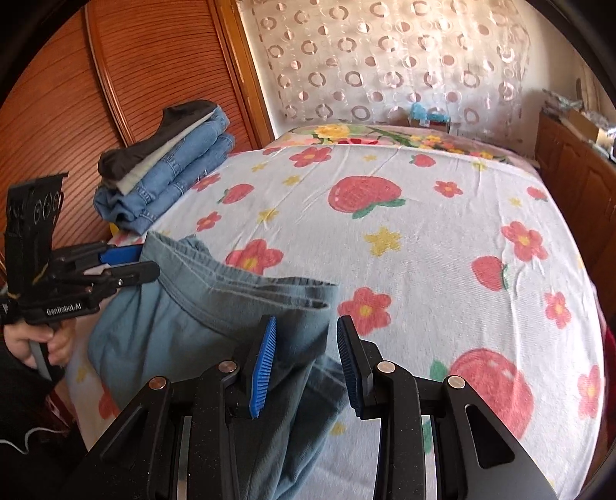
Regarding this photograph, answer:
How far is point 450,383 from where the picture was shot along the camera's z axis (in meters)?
0.07

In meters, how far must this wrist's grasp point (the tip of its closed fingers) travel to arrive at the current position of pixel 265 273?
0.08

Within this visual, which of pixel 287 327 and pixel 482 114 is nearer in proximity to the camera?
pixel 287 327

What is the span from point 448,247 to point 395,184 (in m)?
0.10

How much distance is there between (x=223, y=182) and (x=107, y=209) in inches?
8.50

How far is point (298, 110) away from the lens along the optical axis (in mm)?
1854

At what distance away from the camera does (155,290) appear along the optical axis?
16.7 centimetres

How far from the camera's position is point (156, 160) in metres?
0.29

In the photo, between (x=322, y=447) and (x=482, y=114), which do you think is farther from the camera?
(x=482, y=114)

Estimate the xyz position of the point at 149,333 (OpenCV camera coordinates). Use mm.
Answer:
(-114, 50, 148)

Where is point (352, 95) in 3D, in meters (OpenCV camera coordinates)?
(0.377, -1.347, 1.572)

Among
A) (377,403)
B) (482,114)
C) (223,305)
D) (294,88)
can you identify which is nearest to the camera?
(377,403)

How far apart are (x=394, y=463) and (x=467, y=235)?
19.0 cm

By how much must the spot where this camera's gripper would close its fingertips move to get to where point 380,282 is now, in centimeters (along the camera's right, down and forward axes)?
(5.1, -2.4, 3.4)

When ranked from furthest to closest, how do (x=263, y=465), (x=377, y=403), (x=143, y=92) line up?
1. (x=143, y=92)
2. (x=263, y=465)
3. (x=377, y=403)

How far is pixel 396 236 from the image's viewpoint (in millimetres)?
189

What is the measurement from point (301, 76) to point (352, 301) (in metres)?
2.13

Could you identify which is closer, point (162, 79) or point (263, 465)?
point (263, 465)

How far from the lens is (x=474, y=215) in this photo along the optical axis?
0.608 ft

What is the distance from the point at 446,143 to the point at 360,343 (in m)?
1.33

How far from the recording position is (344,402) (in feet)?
0.37

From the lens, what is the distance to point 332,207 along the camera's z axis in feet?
0.77

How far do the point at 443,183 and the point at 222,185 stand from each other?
29.3 cm

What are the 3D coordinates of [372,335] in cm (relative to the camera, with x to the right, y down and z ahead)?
(4.0, 4.2, 13.9)

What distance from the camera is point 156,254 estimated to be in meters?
0.18

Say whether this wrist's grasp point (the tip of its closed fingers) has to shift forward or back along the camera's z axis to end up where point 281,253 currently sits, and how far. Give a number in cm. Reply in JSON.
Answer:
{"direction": "forward", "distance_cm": 7.7}

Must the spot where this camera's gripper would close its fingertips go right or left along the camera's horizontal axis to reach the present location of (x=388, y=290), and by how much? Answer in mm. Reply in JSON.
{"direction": "right", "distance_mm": 55}
